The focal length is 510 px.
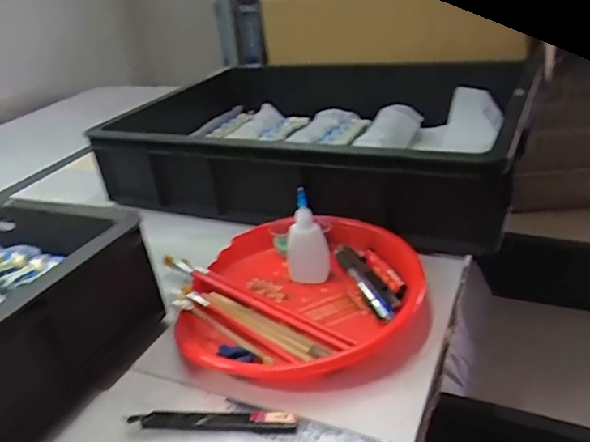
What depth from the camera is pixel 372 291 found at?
1.659ft

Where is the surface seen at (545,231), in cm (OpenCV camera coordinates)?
(112.1, 4.5, 228.4)

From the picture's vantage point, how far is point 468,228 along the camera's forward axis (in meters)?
0.56

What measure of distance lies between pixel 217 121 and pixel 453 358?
608 mm

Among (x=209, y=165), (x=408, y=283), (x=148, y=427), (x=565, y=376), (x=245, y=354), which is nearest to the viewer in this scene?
(x=148, y=427)

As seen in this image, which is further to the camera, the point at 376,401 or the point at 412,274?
the point at 412,274

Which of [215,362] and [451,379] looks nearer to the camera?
[215,362]

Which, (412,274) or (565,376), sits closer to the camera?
(412,274)

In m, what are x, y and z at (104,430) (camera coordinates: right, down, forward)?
(-0.150, 0.164, 0.399)

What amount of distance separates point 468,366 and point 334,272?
30.4 cm

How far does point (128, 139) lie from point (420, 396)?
52.4 cm

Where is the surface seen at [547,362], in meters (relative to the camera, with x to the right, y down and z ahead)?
(0.422, 0.237, 0.852)

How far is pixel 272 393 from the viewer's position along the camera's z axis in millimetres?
422

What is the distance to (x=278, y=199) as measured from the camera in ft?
2.18

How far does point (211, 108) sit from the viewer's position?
1034 mm

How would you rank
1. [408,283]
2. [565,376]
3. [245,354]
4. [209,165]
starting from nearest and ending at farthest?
[245,354], [408,283], [209,165], [565,376]

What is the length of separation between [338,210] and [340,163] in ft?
0.24

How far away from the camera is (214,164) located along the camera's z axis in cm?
67.7

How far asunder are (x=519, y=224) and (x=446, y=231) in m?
1.75

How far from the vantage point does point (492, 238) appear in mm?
556

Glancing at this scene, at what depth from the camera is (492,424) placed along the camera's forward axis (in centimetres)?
54.2

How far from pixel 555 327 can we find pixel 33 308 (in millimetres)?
789

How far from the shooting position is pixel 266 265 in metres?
0.61
